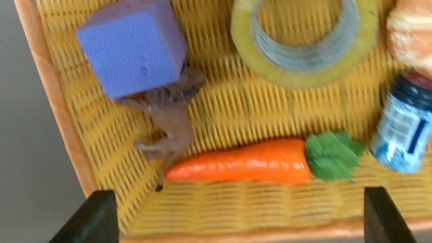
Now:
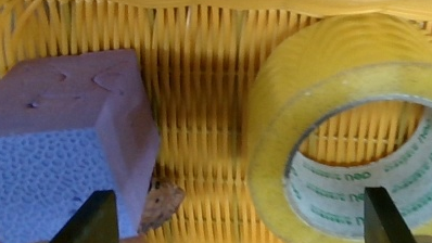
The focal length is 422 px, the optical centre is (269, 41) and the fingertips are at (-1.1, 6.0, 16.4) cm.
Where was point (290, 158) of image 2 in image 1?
[254, 21]
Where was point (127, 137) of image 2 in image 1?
[166, 27]
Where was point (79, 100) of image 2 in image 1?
[139, 6]
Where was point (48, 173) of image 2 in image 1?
[128, 42]
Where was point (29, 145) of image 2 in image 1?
[118, 26]
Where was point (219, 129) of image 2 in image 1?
[221, 34]
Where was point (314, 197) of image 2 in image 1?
[279, 55]
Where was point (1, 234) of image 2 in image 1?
[107, 88]
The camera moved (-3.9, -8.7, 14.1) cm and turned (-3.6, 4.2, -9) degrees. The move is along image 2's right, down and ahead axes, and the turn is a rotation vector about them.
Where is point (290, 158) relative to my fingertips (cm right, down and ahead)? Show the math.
In image 1: (254, 21)
Lens distortion: small
With the camera's turn undone = (254, 21) rotated by (3.6, -4.2, 9) degrees = (228, -10)
Disparity in y = -10 - 158 = -168 px
Pixels from centre = -10 - 41 = -51 px
Depth = (focal length * move down - pixels from centre * move ahead) / disparity = (422 * (-8.7) - (-51) * 14.1) / (-168) = (-3671.4 - (-719.1)) / (-168) = -2952.3 / (-168) = 17.6 cm
Right of the camera = (x - centre x) * depth / focal length = (290 - 269) * 17.6 / 422 = 0.9 cm
Down from the camera = (y - centre y) * depth / focal length = (158 - 41) * 17.6 / 422 = 4.9 cm
From the fingertips = (right, down, depth) - fingertips = (0.9, 4.9, 17.6) - (-1.1, 6.0, 16.4) = (2.0, -1.1, 1.2) cm
Is that point where the fingertips would close? maybe
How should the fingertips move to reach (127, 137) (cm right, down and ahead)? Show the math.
In image 1: (166, 27)
Lens distortion: small
With the camera's turn undone = (166, 27) rotated by (3.6, -4.2, 9) degrees = (138, -19)
Disparity in y = -19 - 137 = -156 px
Pixels from centre = -19 - 41 = -60 px
Depth = (focal length * move down - pixels from centre * move ahead) / disparity = (422 * (-8.7) - (-60) * 14.1) / (-156) = (-3671.4 - (-846)) / (-156) = -2825.4 / (-156) = 18.1 cm
Right of the camera = (x - centre x) * depth / focal length = (127 - 269) * 18.1 / 422 = -6.1 cm
Down from the camera = (y - centre y) * depth / focal length = (137 - 41) * 18.1 / 422 = 4.1 cm
From the fingertips = (right, down, depth) - fingertips = (-6.1, 4.1, 18.1) - (-1.1, 6.0, 16.4) = (-5.0, -1.9, 1.7) cm
Is that point where the fingertips would close? no
